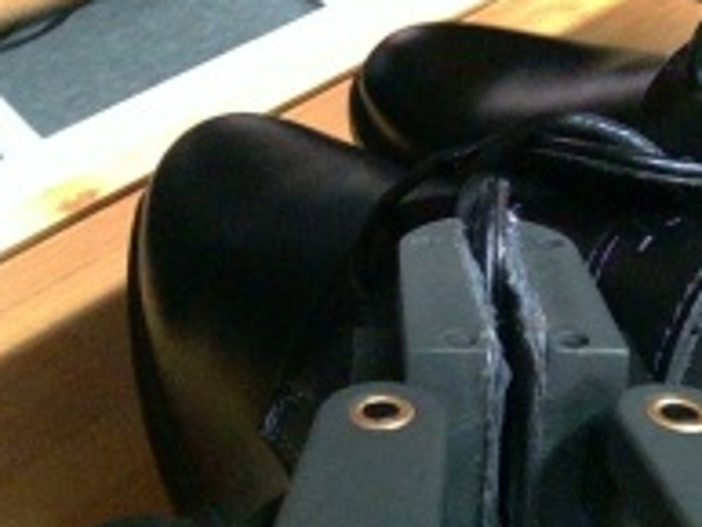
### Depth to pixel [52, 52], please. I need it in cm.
184.8

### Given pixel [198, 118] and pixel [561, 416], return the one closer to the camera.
pixel [561, 416]

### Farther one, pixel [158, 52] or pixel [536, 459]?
pixel [158, 52]

